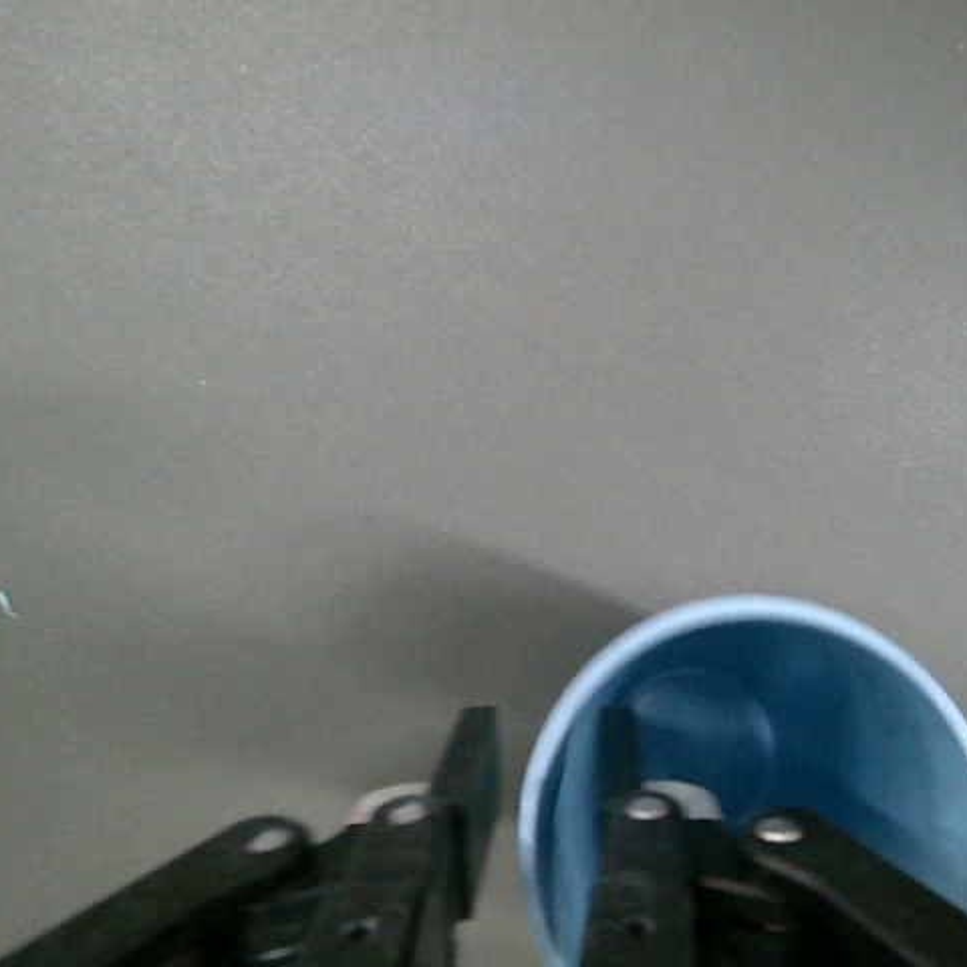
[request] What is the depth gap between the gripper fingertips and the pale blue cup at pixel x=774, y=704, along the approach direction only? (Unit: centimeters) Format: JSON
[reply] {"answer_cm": 4.3}
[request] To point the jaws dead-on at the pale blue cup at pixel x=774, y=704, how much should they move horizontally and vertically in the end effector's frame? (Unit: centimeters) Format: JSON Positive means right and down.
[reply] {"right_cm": 5.7, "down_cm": -0.2}
